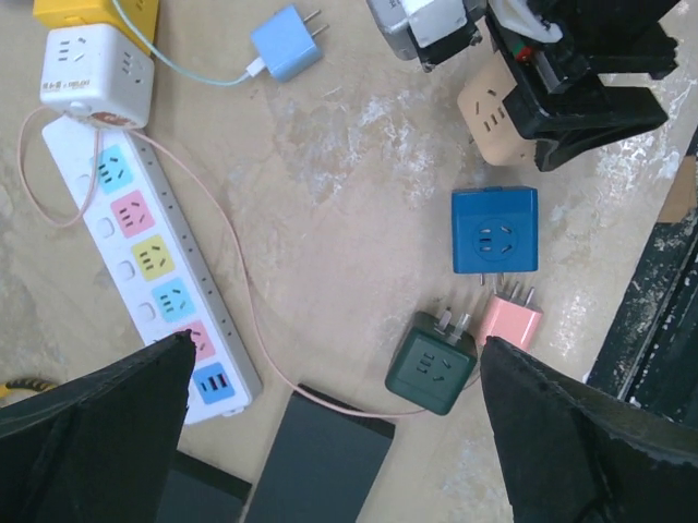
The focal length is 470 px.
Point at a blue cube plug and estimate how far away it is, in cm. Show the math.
Position in the image: (494, 229)
Endpoints: (452, 229), (537, 229)
Size in pixels = 537 - 452 = 85 px
Actual size: about 5.9 cm
Distance from the camera = focal length * actual size / size in pixels = 470 * 5.9 / 85 = 32.6 cm
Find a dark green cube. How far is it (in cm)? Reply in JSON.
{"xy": [431, 365], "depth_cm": 36.0}
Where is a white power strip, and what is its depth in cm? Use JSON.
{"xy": [155, 272], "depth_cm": 41.7}
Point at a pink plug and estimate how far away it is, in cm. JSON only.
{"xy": [510, 321], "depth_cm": 37.2}
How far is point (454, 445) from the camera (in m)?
0.43
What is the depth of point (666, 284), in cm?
39.2
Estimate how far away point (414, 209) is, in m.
0.40
